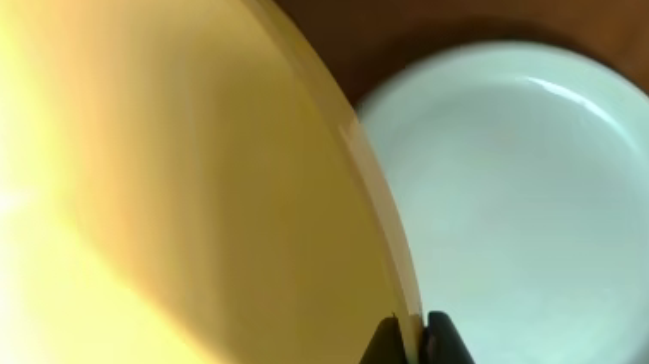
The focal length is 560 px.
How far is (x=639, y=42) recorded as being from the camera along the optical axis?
0.264 meters

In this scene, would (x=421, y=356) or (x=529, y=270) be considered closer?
(x=421, y=356)

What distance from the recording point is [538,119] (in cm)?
26.1

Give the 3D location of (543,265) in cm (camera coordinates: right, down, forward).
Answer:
(10.5, 4.0, 25.8)

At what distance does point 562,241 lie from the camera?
258 mm

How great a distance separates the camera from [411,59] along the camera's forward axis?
0.889 ft

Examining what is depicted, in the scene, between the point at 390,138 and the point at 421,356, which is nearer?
the point at 421,356

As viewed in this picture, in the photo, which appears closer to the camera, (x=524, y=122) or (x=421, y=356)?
(x=421, y=356)

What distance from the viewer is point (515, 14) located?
269 mm

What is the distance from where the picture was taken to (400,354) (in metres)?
0.079

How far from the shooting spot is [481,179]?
262mm

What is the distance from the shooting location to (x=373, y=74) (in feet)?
0.891

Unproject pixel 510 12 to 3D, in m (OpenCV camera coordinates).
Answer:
(0.094, -0.086, 0.269)

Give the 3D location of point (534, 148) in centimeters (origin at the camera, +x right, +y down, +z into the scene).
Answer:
(10.3, -1.6, 26.1)

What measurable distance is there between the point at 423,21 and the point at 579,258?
0.139m

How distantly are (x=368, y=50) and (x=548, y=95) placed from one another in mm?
91

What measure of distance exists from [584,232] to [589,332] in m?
0.047

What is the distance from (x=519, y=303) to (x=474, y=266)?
27 mm

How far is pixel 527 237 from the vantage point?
25.9cm

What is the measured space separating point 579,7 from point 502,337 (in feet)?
0.556

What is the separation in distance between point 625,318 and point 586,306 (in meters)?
0.021
